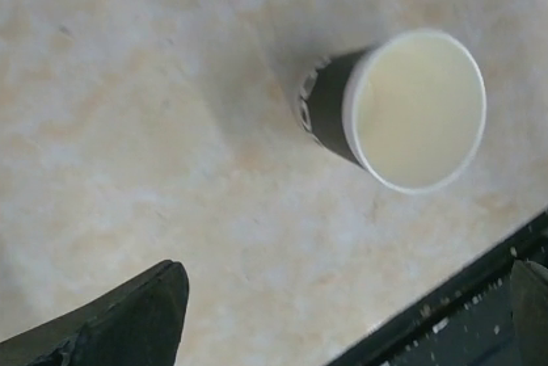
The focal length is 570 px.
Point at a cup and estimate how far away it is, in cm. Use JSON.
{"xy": [412, 127], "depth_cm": 35.7}
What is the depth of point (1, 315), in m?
0.332
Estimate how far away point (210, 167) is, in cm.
37.3
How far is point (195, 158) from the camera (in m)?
0.367
